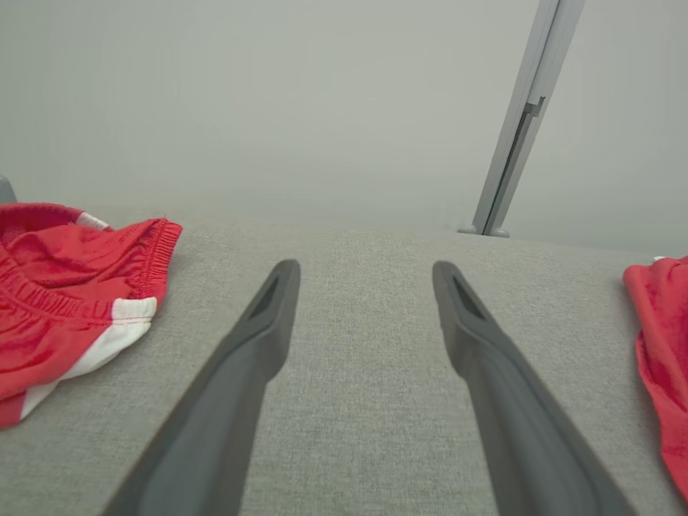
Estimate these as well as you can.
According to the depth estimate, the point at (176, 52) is 0.578 meters from the camera.
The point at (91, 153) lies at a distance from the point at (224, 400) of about 0.799 meters.
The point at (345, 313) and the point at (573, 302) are 0.205 meters apart.
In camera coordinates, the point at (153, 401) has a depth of 0.198 meters.
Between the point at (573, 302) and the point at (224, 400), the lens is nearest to the point at (224, 400).
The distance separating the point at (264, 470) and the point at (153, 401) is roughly 0.075 meters.
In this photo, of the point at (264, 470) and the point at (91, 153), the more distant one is the point at (91, 153).
